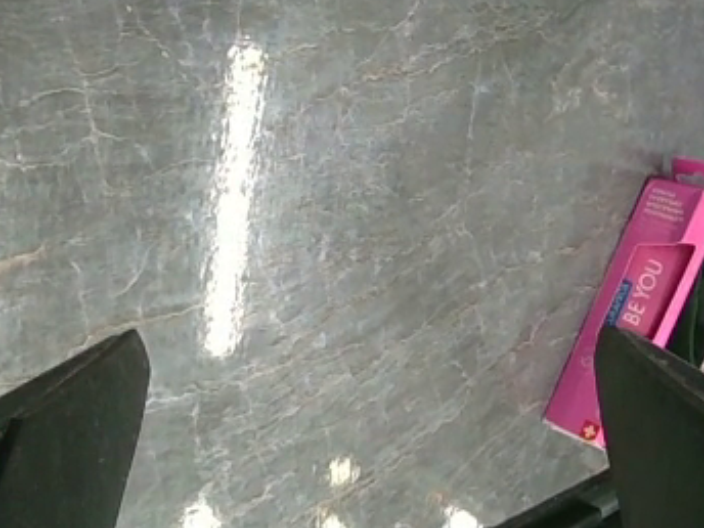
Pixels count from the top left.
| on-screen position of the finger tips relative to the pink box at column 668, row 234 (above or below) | below |
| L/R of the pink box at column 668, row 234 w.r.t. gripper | right |
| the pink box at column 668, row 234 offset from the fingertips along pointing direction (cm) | 22.0 |
